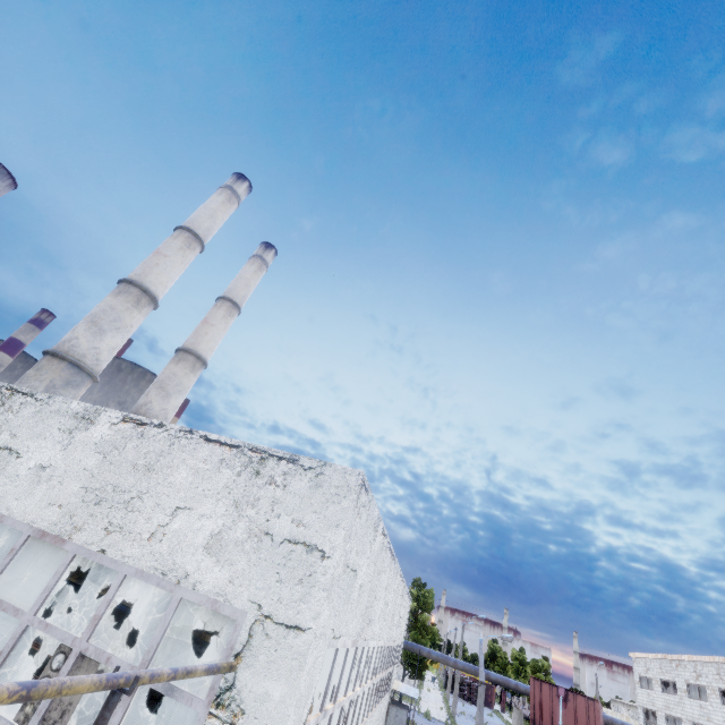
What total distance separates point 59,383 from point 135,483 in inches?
640

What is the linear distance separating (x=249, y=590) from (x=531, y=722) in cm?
2011

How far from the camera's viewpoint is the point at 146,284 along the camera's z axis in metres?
23.8

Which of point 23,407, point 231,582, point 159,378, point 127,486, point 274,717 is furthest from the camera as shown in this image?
point 159,378

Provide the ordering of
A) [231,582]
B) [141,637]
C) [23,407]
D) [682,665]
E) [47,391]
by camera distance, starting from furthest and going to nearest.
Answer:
[682,665] → [47,391] → [141,637] → [23,407] → [231,582]

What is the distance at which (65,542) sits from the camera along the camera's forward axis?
7.30 metres

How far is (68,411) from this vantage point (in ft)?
30.7

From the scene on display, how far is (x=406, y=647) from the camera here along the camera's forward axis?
26719 millimetres

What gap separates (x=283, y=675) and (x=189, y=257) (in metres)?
27.3

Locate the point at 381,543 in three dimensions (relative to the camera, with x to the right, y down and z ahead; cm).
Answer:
(54, 525, 1054)

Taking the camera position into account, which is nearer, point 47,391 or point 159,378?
point 47,391

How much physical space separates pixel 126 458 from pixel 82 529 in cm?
154

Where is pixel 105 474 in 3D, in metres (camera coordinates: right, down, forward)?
(-5.71, 2.48, 8.07)

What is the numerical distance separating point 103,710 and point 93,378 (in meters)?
22.3

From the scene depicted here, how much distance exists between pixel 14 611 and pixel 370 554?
7.12m

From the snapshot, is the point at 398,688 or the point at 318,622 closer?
the point at 318,622

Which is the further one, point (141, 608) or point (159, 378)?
point (159, 378)

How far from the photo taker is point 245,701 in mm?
5379

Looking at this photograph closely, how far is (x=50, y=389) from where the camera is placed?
19094mm

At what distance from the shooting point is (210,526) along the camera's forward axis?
7039 millimetres

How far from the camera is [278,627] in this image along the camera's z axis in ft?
19.3

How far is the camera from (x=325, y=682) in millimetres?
7320

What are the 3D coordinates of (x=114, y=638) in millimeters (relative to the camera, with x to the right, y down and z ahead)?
(-7399, 8245, 10836)
